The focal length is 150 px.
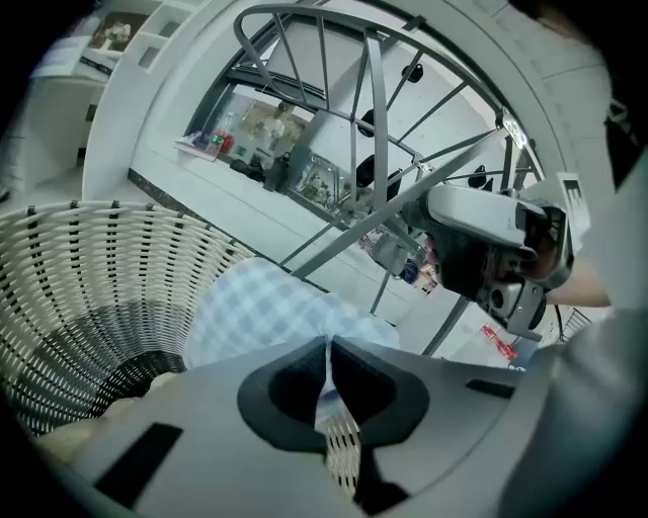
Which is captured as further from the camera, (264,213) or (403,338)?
(403,338)

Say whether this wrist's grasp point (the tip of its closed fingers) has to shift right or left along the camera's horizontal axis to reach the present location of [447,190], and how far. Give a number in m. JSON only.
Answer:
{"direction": "right", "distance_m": 0.066}

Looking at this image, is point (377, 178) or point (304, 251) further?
point (304, 251)

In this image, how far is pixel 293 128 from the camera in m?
0.906

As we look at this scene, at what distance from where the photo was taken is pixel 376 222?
21.8 centimetres

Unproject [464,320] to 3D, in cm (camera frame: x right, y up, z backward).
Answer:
(70.5, -31.0, -59.5)

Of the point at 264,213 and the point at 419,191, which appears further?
the point at 264,213

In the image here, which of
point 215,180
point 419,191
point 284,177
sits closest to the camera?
point 419,191

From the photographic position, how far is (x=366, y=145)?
872mm

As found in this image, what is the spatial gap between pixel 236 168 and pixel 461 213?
1.101 metres

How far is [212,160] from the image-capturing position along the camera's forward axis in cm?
63.5

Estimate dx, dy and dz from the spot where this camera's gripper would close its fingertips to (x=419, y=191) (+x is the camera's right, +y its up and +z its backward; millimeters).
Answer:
(132, 156, -88)

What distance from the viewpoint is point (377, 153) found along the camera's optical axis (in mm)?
195

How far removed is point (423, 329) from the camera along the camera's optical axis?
0.760 meters

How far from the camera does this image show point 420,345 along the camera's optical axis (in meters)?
0.718

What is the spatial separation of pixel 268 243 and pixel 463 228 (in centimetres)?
77.9

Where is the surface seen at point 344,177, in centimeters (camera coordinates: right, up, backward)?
(12.9, 57.0, -98.1)

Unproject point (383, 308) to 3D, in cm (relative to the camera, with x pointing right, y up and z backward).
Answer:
(36.1, -30.7, -91.2)

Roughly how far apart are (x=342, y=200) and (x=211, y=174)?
0.828 m

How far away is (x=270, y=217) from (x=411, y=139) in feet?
3.578

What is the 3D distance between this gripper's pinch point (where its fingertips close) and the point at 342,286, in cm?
76.9

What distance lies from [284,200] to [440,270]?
83.2cm

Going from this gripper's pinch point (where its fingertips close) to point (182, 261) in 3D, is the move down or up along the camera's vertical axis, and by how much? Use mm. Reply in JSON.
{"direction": "up", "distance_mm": 51}

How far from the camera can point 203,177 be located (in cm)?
62.5

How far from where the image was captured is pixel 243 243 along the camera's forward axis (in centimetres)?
75.1

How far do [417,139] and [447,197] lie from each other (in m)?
1.256

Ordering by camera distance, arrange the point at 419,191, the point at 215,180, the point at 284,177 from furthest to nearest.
1. the point at 284,177
2. the point at 215,180
3. the point at 419,191
